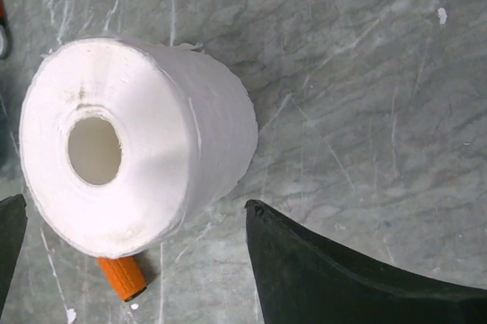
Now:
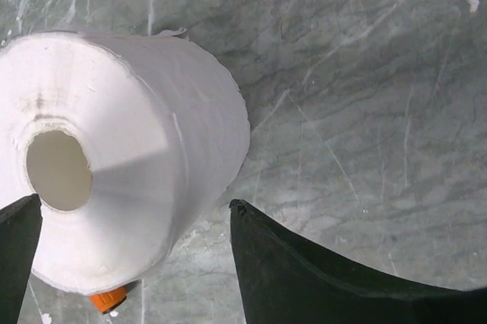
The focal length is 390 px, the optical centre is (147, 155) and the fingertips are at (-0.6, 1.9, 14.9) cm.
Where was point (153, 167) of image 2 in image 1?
[173, 144]
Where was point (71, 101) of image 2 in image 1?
[107, 92]
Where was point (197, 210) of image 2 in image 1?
[209, 189]
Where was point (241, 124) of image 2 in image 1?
[249, 122]
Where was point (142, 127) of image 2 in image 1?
[164, 111]
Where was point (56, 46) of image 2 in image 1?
[96, 49]
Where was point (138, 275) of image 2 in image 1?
[159, 236]
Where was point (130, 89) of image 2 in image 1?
[155, 80]
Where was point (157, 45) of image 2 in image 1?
[178, 53]
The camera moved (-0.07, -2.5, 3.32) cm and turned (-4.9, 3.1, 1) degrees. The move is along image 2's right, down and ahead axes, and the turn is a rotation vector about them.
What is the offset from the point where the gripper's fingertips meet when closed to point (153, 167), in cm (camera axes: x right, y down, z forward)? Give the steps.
Same point in image 1: (173, 144)
Lens distortion: small
With the camera's turn undone = (173, 144) rotated by (4.9, -3.1, -1) degrees = (151, 110)
Disparity in y = 110 - 167 = -57 px
Pixels from centre = 110 - 155 = -45 px
Depth = (focal length * move down - pixels from centre * move ahead) / disparity = (390 * (-2.5) - (-45) * 3.32) / (-57) = (-975 - (-149.4)) / (-57) = -825.6 / (-57) = 14.5 cm
Right of the camera = (x - centre x) * depth / focal length = (153 - 147) * 14.5 / 390 = 0.2 cm
Down from the camera = (y - centre y) * depth / focal length = (167 - 155) * 14.5 / 390 = 0.4 cm
From the fingertips = (right, down, depth) - fingertips = (0.2, 0.4, 14.5) - (-0.6, 1.9, 14.9) = (0.8, -1.5, -0.4) cm
Would closing now pinch that exact spot? maybe
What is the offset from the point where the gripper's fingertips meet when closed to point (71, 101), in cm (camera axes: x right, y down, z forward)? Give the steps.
Same point in image 1: (107, 92)
Lens distortion: small
With the camera's turn undone = (107, 92) rotated by (4.9, -3.1, -1) degrees = (83, 58)
Disparity in y = 58 - 101 = -43 px
Pixels from centre = 58 - 155 = -97 px
Depth = (focal length * move down - pixels from centre * move ahead) / disparity = (390 * (-2.5) - (-97) * 3.32) / (-43) = (-975 - (-322.04)) / (-43) = -652.96 / (-43) = 15.2 cm
Right of the camera = (x - centre x) * depth / focal length = (71 - 147) * 15.2 / 390 = -3.0 cm
Down from the camera = (y - centre y) * depth / focal length = (101 - 155) * 15.2 / 390 = -2.1 cm
From the fingertips = (right, down, depth) - fingertips = (-3.0, -2.1, 15.2) - (-0.6, 1.9, 14.9) = (-2.4, -4.0, 0.3) cm
Would closing now pinch that exact spot? no
